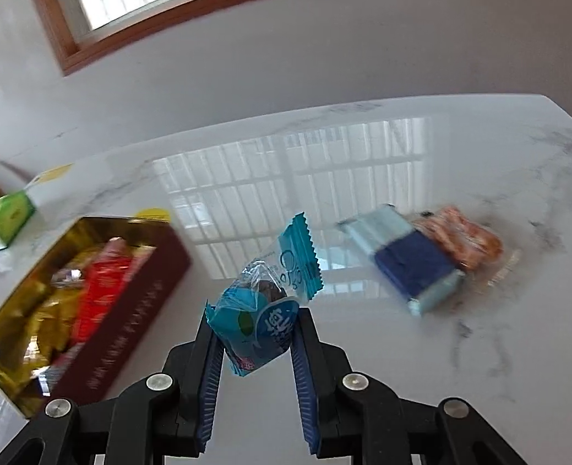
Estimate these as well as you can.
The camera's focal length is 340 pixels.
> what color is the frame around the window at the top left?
the window frame is brown.
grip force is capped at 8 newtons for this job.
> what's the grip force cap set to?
the grip force is capped at 8 newtons.
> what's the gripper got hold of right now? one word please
packet
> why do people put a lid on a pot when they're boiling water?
to trap heat so it boils faster
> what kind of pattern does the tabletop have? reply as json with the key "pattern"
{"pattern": "marbled"}
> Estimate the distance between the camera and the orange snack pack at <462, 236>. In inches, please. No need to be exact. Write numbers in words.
Ten inches.
